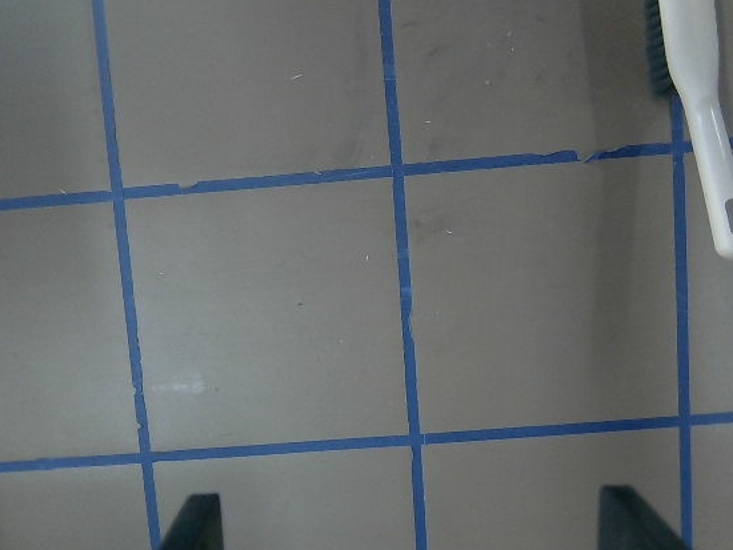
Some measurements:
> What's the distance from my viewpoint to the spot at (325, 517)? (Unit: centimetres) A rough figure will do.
~56 centimetres
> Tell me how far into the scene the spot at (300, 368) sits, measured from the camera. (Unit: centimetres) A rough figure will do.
~55 centimetres
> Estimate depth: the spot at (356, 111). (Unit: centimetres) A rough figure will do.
~53 centimetres
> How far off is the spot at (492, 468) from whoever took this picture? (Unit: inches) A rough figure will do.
~22 inches
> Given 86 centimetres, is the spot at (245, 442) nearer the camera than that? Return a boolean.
true
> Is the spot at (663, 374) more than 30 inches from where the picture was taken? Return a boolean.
false
